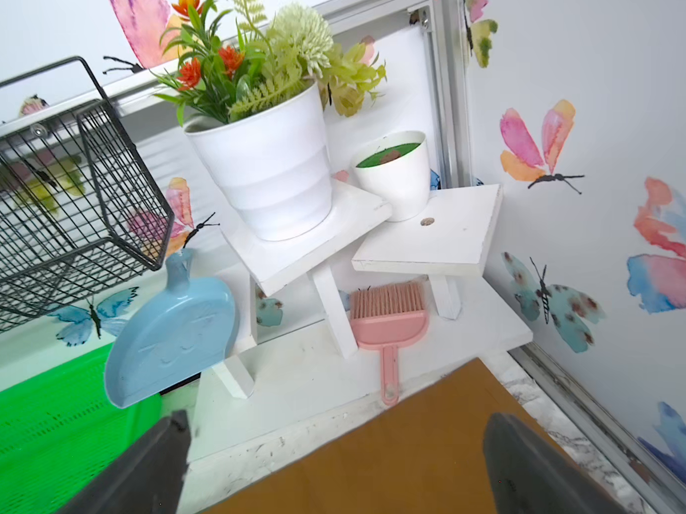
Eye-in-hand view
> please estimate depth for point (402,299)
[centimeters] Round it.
Around 52 centimeters.
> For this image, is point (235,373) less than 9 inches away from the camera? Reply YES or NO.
NO.
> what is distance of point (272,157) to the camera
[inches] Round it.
Around 11 inches.
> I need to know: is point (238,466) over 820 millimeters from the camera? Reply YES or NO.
NO.
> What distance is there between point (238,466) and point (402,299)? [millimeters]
Around 301 millimeters.
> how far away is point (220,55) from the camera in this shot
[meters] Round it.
Around 0.27 meters.
